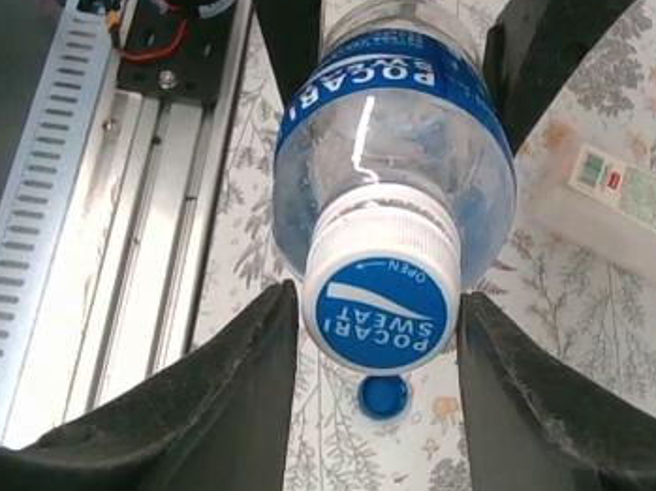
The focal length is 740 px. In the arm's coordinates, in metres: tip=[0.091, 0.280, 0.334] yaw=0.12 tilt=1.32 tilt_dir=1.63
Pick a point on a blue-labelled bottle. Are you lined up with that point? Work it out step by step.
Blue-labelled bottle: at (395, 168)
Spot straight below the gripper: (376, 306)
Offset right in the image ~ 0.002 m
Offset up in the image ~ 0.029 m
Image right, in the arm's axes = (cos(yaw), sin(yaw)) = (cos(0.12), sin(0.12)) = (0.993, 0.120)
Image up, in the arm's axes = (-sin(yaw), cos(yaw)) = (-0.120, 0.993)
Move = offset right * image right + offset up * image up = 0.002 * (0.993, 0.120) + 0.029 * (-0.120, 0.993) = (-0.001, 0.029) m
New position = tip + move = (0.091, 0.280) + (-0.001, 0.029) = (0.090, 0.309) m
Distance to move = sqrt((-0.001)**2 + 0.029**2) = 0.029 m
Lined up (within 0.02 m)? 0.029 >= 0.02, so no
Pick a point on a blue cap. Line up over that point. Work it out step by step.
Blue cap: at (384, 397)
Spot straight below the gripper: (376, 306)
Offset right in the image ~ 0.073 m
Offset up in the image ~ 0.047 m (measured in the arm's xy plane; from this camera angle, the point appears below the landing spot)
Image right, in the arm's axes = (cos(yaw), sin(yaw)) = (cos(0.12), sin(0.12)) = (0.993, 0.120)
Image up, in the arm's axes = (-sin(yaw), cos(yaw)) = (-0.120, 0.993)
Move = offset right * image right + offset up * image up = 0.073 * (0.993, 0.120) + 0.047 * (-0.120, 0.993) = (0.067, 0.055) m
New position = tip + move = (0.091, 0.280) + (0.067, 0.055) = (0.158, 0.335) m
Distance to move = sqrt(0.067**2 + 0.055**2) = 0.087 m
Lined up before the move (within 0.02 m)? 0.087 >= 0.02, so no
